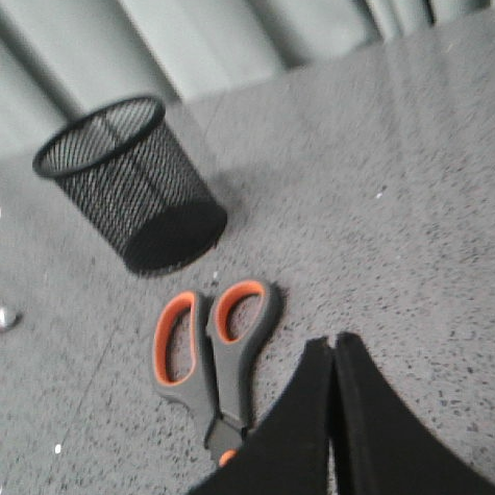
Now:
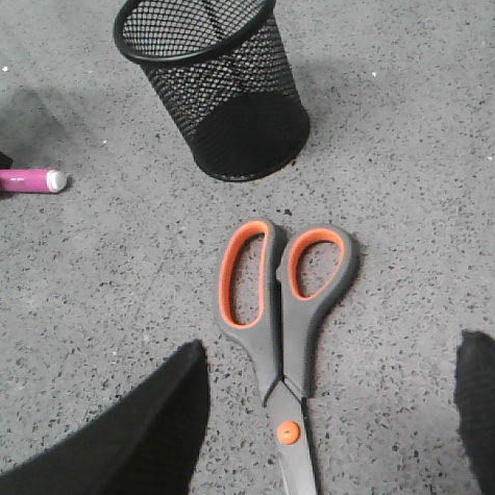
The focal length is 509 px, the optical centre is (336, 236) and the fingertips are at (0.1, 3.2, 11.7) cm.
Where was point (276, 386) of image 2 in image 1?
[216, 426]
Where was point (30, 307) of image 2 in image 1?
out of view
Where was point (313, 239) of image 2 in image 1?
[236, 294]
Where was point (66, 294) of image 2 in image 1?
[10, 411]
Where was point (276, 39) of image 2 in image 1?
[172, 139]
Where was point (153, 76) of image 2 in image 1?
[69, 188]
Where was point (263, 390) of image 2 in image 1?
[202, 431]
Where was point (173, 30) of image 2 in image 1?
[84, 152]
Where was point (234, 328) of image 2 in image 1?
[171, 387]
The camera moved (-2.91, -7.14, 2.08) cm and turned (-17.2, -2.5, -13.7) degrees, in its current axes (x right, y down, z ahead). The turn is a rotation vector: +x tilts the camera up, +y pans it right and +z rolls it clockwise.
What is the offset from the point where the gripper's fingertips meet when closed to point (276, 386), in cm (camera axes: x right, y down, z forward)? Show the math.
Same point in image 1: (216, 426)
Lens distortion: small
With the camera's turn undone = (216, 426) rotated by (17.2, 2.5, 13.7) degrees = (224, 237)
Shift in y = 237 - 386 = -149 px
Pixels from centre = 237 - 236 = 1 px
Depth = (focal length · move down - pixels from centre · move ahead) / shift = (509 · (-7.14) - 1 · 2.08) / (-149) = (-3634.26 - 2.08) / (-149) = -3636.34 / (-149) = 24.4 cm
Right of the camera = (x - centre x) · depth / focal length = (276 - 336) · 24.4 / 509 = -2.9 cm
Down from the camera = (y - centre y) · depth / focal length = (386 - 236) · 24.4 / 509 = 7.2 cm
From the fingertips = (right, down, depth) - fingertips = (-2.9, 7.2, 24.4) - (0.1, 3.2, 11.7) = (-3.0, 4.0, 12.7) cm
Between the fingers? no
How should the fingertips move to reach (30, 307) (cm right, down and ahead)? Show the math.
Same point in image 1: out of view, so can't triangulate
Estimated depth ≈ 30.5 cm
Right of the camera ≈ -18.1 cm
Down from the camera ≈ 4.2 cm
From the fingertips = (right, down, depth) - fingertips = (-18.1, 4.2, 30.5) - (0.1, 3.2, 11.7) = (-18.2, 1.0, 18.8) cm
Between the fingers? no
